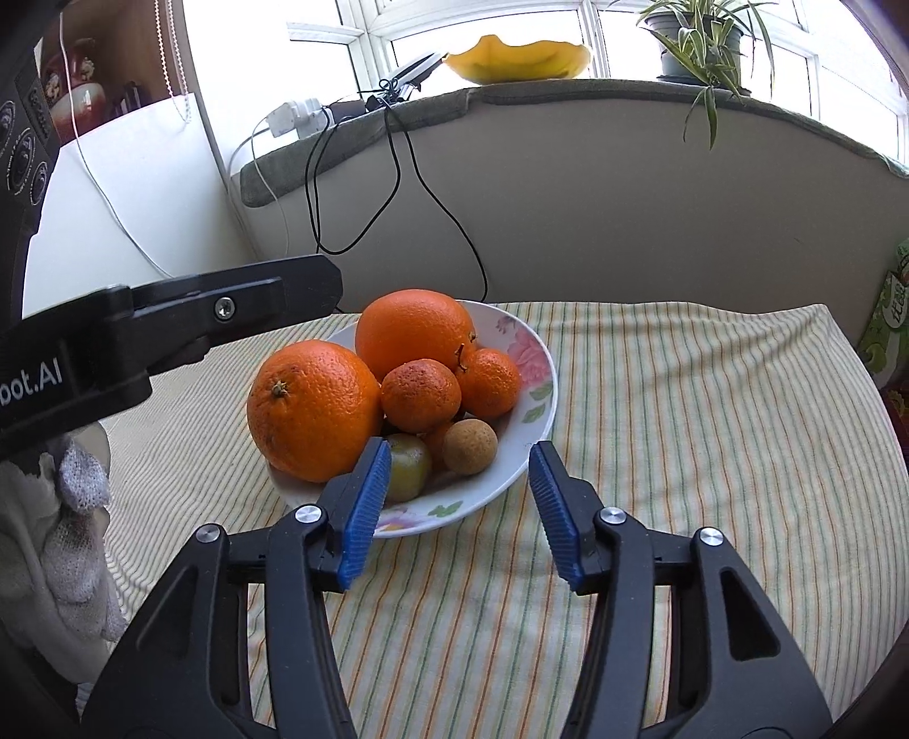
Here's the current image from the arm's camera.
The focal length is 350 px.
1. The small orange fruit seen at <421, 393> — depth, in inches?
6.3 inches.
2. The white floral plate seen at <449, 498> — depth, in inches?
5.8 inches.
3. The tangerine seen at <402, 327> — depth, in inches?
7.5 inches.
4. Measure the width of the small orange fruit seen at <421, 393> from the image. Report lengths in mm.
37 millimeters, roughly.
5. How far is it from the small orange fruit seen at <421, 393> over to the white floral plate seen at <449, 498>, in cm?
~4.9 centimeters
